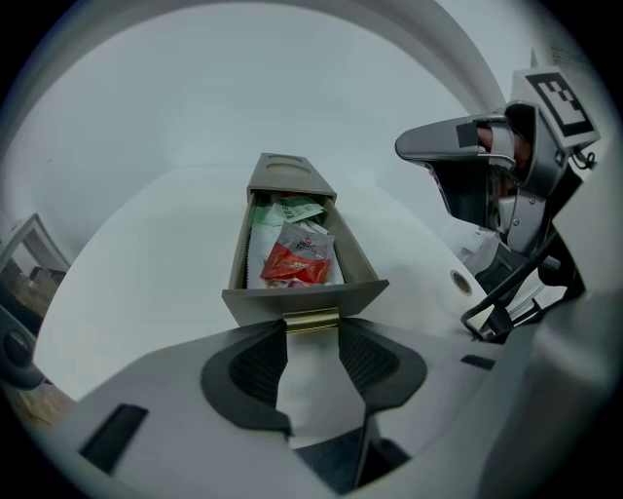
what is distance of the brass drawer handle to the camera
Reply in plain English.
I'd estimate 10.7 cm.
